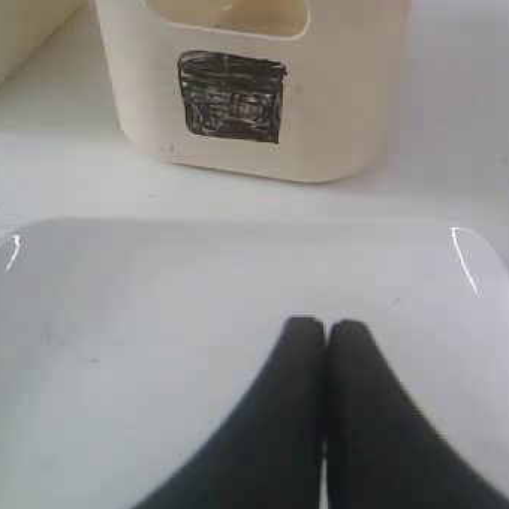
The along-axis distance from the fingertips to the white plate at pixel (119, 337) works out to 18 cm.
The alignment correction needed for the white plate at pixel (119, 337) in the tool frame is 9 cm left and 11 cm down.
